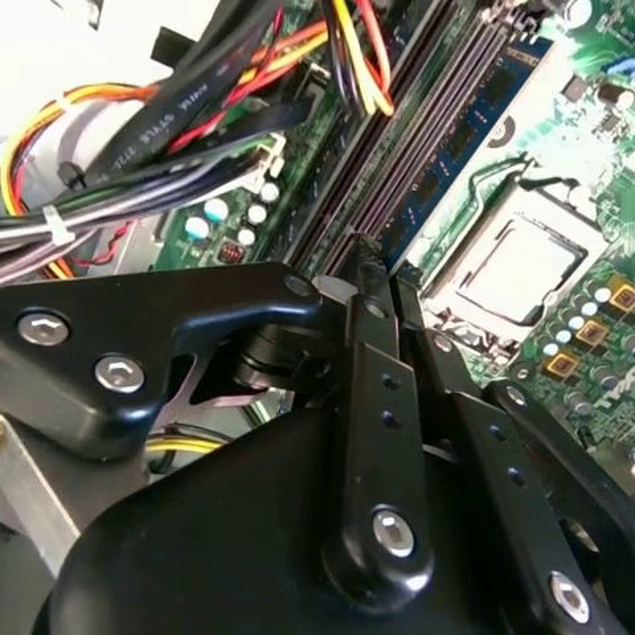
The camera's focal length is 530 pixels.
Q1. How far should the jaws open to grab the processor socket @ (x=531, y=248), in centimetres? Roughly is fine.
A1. 5 centimetres

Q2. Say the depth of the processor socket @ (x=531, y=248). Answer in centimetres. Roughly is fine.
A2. 19 centimetres

